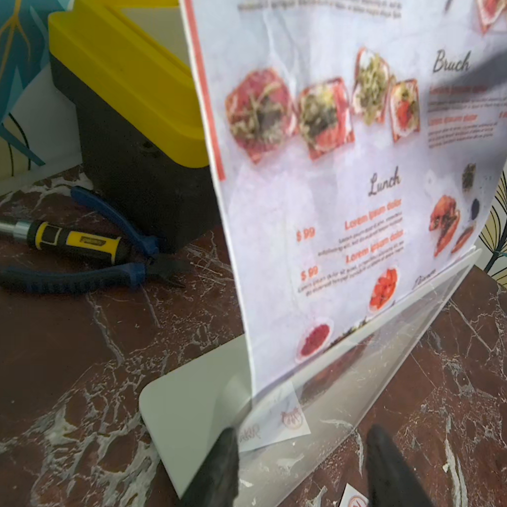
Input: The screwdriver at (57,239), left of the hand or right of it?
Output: Left
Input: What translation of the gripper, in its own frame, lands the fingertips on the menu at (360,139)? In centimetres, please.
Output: 1.7 cm to the right, 7.0 cm up, 4.0 cm forward
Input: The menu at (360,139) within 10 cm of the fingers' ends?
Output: Yes
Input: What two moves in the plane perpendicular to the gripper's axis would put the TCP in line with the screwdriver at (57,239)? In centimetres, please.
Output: 22.2 cm to the left, 4.3 cm down
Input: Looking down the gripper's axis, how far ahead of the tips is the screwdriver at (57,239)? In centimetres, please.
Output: Around 21.3 cm
